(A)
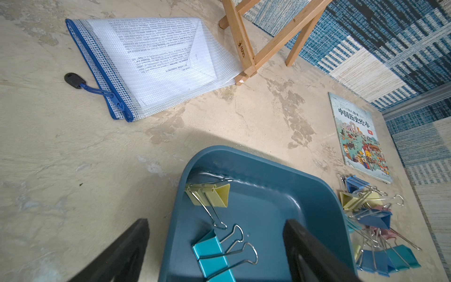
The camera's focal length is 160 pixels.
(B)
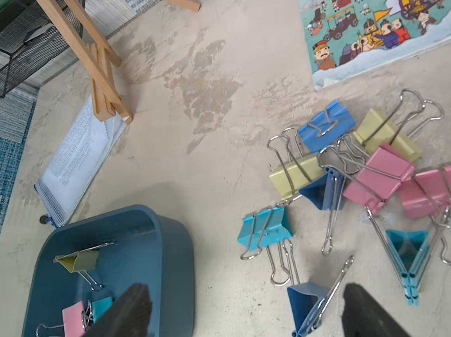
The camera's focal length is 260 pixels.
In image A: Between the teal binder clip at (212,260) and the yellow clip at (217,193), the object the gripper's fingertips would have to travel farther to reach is the teal binder clip.
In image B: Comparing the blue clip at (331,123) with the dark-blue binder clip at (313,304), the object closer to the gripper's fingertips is the dark-blue binder clip.
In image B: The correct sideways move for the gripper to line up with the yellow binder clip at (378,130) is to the right.
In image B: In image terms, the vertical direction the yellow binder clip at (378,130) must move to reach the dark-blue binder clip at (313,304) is down.
